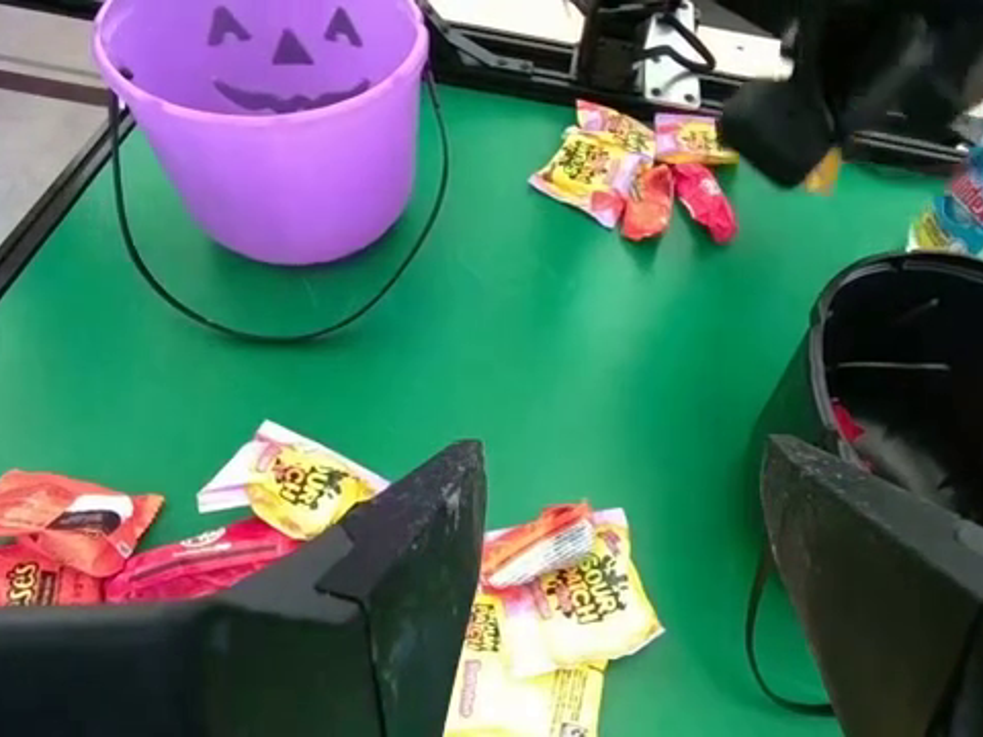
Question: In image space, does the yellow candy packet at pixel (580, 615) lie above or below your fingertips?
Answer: The yellow candy packet at pixel (580, 615) appears below the fingertips in the camera image.

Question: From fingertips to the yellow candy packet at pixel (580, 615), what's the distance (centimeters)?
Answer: Looks like 24.6cm.

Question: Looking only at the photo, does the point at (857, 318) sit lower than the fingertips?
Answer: No.

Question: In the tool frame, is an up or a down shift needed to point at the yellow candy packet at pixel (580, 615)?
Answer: You'd move down.

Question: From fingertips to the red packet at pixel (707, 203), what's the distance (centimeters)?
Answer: Looks like 44.3cm.

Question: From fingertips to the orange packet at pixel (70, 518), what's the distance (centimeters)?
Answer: Looks like 31.1cm.

